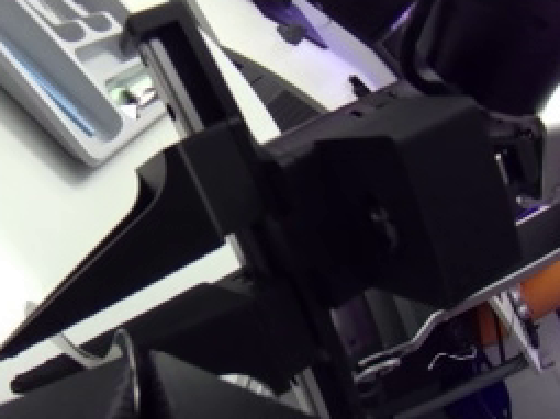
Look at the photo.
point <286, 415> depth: 6.6 centimetres.
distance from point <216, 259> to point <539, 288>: 172.3 centimetres.
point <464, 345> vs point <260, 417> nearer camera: Point <260, 417>.
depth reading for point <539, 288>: 181.5 centimetres.
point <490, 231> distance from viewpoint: 11.2 centimetres.
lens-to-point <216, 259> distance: 54.8 centimetres.
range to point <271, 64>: 109.6 centimetres.
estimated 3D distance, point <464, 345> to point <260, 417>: 181.3 centimetres.
